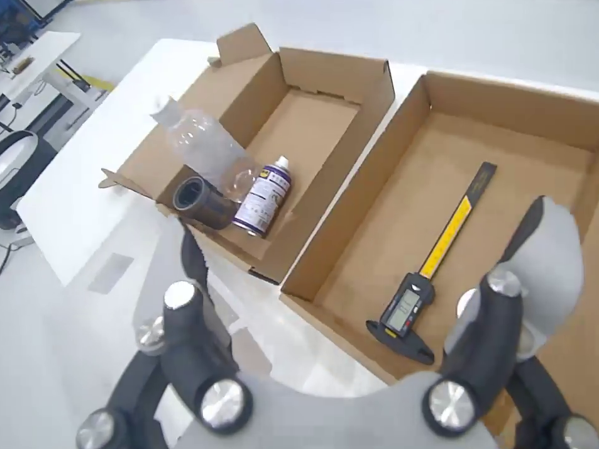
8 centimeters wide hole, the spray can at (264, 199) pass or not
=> Yes
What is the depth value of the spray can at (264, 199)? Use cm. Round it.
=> 39 centimeters.
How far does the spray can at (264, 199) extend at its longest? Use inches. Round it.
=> close to 4 inches
